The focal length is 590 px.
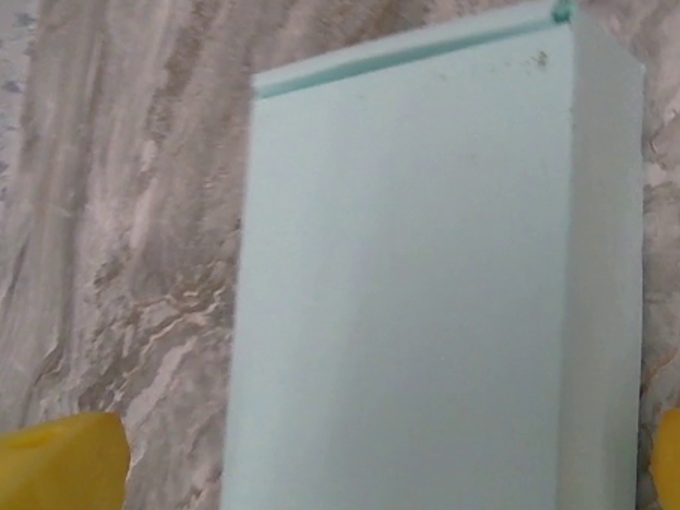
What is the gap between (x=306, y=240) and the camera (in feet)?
0.510

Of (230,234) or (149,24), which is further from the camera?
(149,24)

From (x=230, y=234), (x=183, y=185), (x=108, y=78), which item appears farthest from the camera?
(x=108, y=78)

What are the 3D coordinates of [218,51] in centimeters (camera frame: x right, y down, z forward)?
(-5.6, -9.3, 27.0)

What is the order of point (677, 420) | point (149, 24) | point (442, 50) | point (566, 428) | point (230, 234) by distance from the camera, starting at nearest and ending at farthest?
point (677, 420) → point (566, 428) → point (442, 50) → point (230, 234) → point (149, 24)

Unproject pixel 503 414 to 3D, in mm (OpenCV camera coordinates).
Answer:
(32, 31, 115)

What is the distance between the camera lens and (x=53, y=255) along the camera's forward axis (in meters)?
0.373

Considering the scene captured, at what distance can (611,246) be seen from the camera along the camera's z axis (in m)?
0.124

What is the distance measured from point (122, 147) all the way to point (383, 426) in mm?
249

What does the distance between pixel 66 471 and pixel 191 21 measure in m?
0.253

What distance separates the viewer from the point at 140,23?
32.3 centimetres

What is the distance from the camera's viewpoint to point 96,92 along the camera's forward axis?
35.2 cm

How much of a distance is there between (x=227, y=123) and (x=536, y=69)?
0.171 meters

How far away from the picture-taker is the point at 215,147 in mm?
265

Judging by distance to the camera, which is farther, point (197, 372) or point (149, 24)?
point (149, 24)

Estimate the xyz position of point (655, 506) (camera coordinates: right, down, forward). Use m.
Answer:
(0.073, 0.059, 0.134)

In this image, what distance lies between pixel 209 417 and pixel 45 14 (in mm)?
327

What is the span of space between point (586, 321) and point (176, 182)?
0.217 meters

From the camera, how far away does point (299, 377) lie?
15.3 centimetres

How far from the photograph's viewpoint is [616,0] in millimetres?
147

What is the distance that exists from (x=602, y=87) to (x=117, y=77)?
0.946 feet

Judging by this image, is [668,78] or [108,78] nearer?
[668,78]

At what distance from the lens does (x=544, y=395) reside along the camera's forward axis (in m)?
0.110
